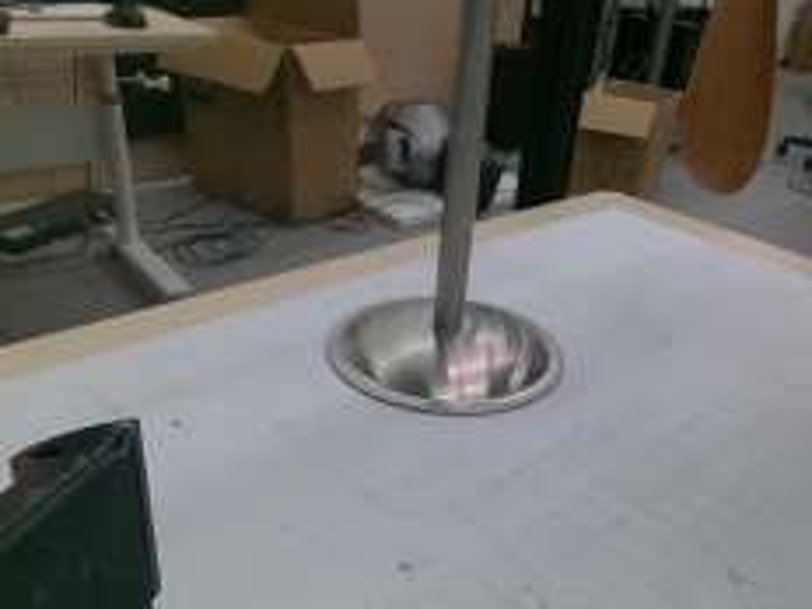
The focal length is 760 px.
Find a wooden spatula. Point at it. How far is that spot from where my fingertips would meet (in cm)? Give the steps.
Where the fingertips would meet: at (499, 463), depth ~ 11.4 cm
Wooden spatula: at (729, 82), depth ~ 35.7 cm
Ahead = object depth - fingertip depth = 35.7 - 11.4 = 24.3 cm
Right of the fingertips ~ 13.0 cm
Down from the fingertips ~ -16.4 cm
Distance = sqrt(ahead**2 + right**2 + down**2) = sqrt(24.3**2 + 13.0**2 + (-16.4)**2) = 32.1 cm
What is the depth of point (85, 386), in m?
0.42
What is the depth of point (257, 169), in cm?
242.0
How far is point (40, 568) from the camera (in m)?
0.07
